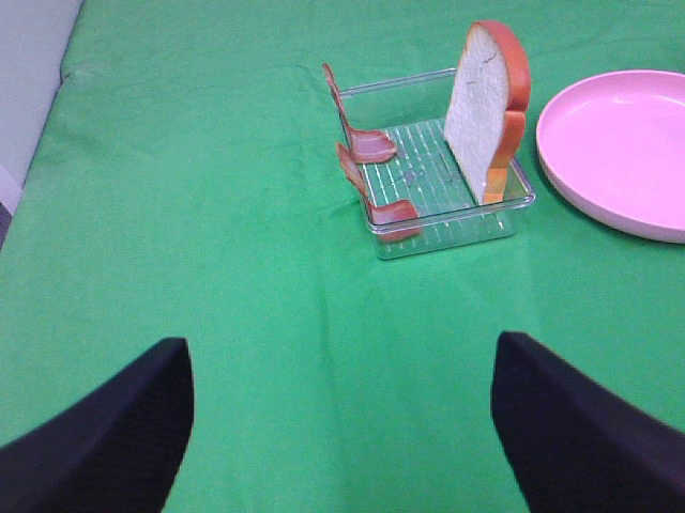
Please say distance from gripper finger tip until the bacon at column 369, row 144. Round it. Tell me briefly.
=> 44 cm away.
